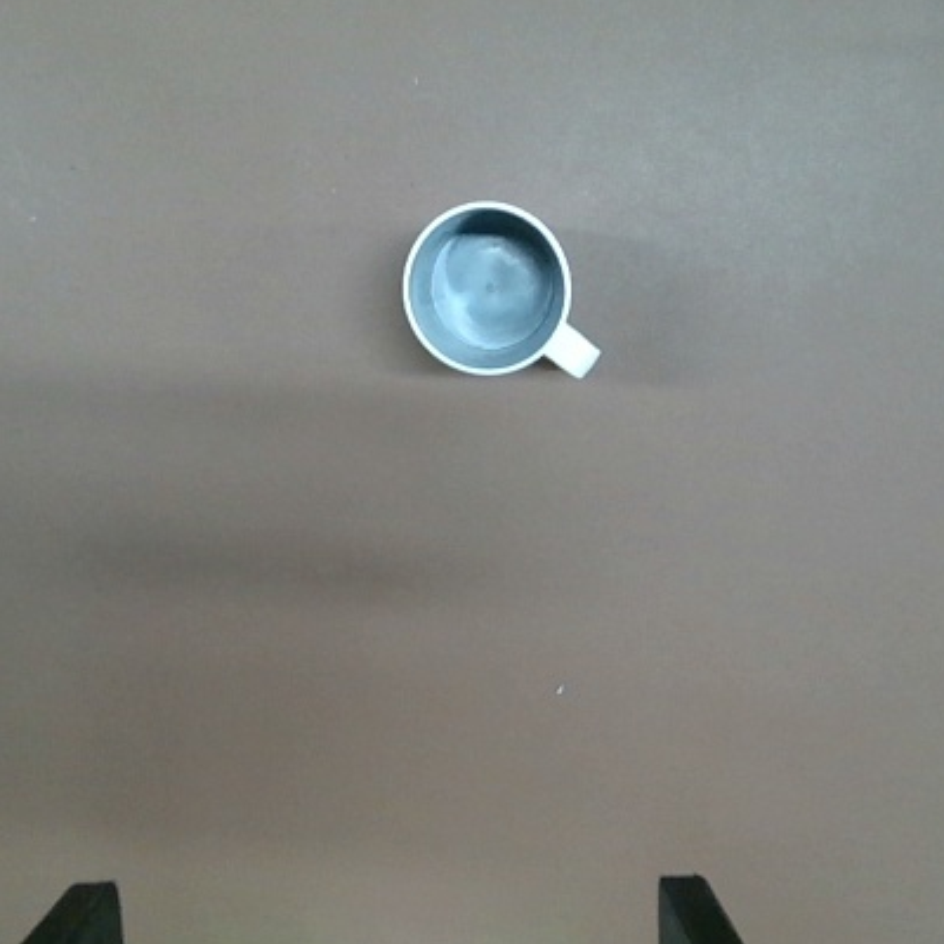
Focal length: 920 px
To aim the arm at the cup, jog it 33 mm right and 182 mm up.
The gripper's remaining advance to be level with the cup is 385 mm.
